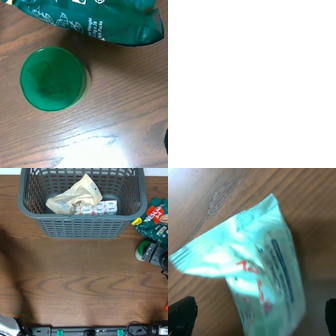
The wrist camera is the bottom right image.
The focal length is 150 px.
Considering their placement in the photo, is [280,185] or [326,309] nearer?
[326,309]

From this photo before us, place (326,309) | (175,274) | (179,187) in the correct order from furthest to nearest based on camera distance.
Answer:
(175,274) → (179,187) → (326,309)

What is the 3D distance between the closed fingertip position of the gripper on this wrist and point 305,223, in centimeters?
8.4

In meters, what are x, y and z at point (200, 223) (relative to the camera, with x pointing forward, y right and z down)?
(0.123, -0.041, -0.023)

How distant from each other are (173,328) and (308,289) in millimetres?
129

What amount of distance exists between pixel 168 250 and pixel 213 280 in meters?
0.045

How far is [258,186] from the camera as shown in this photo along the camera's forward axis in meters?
0.120

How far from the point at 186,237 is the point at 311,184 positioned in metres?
0.113

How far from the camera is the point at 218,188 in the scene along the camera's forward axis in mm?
117

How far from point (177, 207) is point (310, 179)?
109mm

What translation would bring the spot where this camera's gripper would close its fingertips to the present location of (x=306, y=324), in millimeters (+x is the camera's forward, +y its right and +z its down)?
(79, 59, 51)

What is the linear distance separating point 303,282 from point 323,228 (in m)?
0.058

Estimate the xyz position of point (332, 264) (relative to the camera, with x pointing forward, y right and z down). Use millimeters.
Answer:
(153, 84, 13)

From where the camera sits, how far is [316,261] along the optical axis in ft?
0.488

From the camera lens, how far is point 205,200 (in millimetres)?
119

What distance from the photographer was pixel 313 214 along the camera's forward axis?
13.3 cm

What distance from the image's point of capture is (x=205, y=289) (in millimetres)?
143

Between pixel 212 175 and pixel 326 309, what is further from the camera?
pixel 212 175

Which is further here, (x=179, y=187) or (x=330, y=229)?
(x=330, y=229)

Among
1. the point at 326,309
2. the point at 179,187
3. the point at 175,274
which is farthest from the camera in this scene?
the point at 175,274

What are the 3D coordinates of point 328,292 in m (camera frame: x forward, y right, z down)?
(0.164, 0.086, 0.046)

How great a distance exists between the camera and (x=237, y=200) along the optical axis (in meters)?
0.122

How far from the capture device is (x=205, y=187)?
0.116 metres

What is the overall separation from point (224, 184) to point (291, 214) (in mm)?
60

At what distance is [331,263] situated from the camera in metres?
0.152

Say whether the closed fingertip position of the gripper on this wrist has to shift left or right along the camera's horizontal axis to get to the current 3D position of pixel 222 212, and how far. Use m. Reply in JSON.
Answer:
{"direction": "left", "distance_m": 0.028}

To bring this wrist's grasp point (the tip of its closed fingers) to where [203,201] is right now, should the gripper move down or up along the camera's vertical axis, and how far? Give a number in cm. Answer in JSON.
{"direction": "up", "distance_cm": 7.3}
